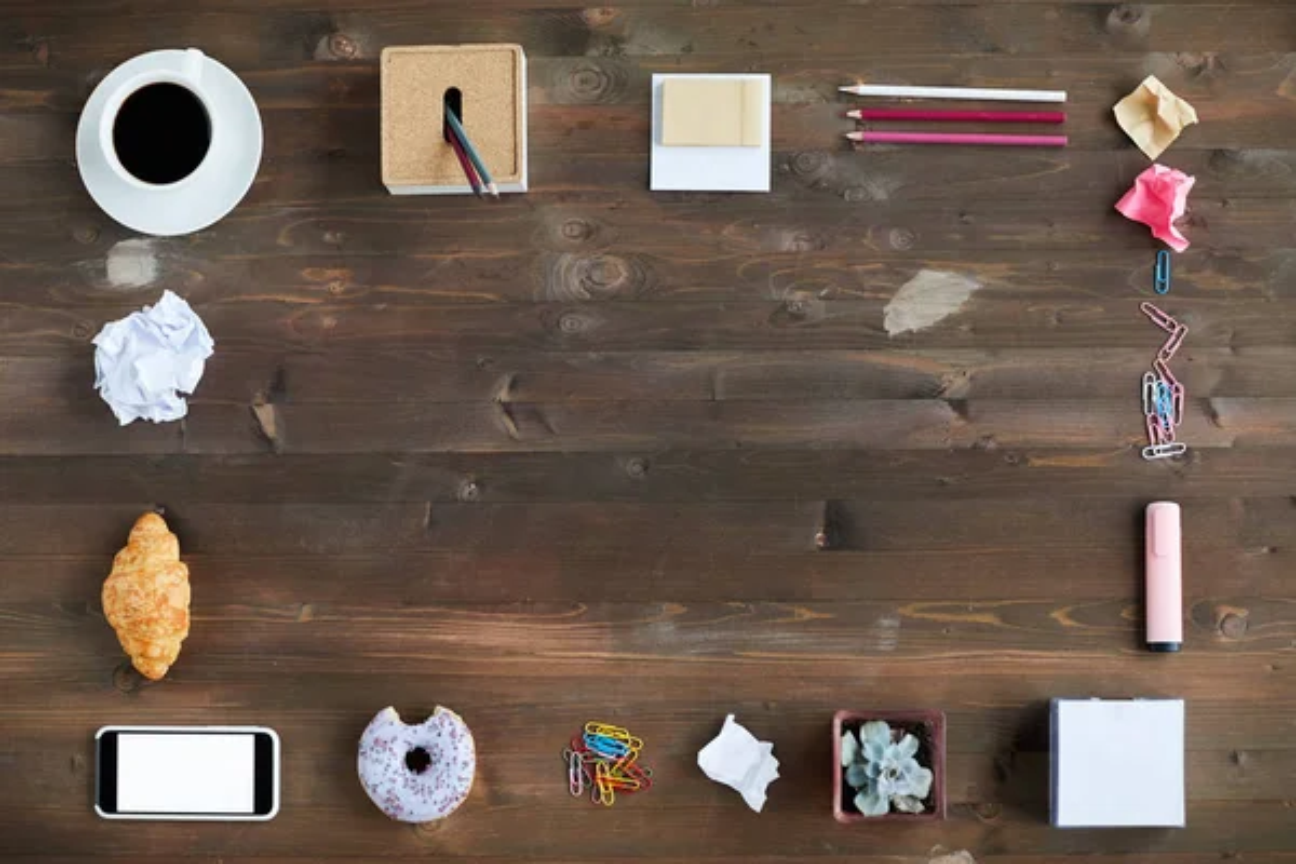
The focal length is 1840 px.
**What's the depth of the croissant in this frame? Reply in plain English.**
The croissant appears at a camera distance of 4.5 feet.

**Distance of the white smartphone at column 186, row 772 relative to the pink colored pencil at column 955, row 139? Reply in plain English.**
Between the pink colored pencil at column 955, row 139 and the white smartphone at column 186, row 772, the distance is 2.5 feet.

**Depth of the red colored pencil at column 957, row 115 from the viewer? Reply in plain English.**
The distance from the camera to the red colored pencil at column 957, row 115 is 4.6 feet.

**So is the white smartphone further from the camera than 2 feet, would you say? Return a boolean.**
true

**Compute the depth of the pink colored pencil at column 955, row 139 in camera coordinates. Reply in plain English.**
The pink colored pencil at column 955, row 139 has a depth from the camera of 4.6 feet.

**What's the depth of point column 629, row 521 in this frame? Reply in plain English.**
The picture puts point column 629, row 521 at a depth of 4.7 feet.

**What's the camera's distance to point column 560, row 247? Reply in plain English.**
Point column 560, row 247 appears at a camera distance of 4.7 feet.

